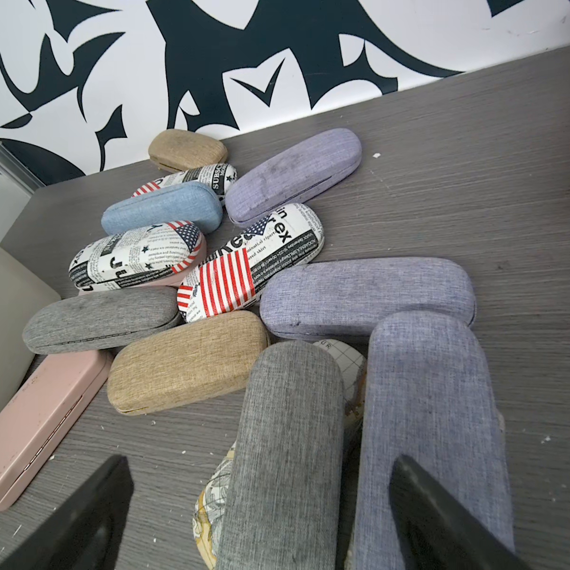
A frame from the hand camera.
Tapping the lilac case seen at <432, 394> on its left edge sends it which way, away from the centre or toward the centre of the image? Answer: away from the centre
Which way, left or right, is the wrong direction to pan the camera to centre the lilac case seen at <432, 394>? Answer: left
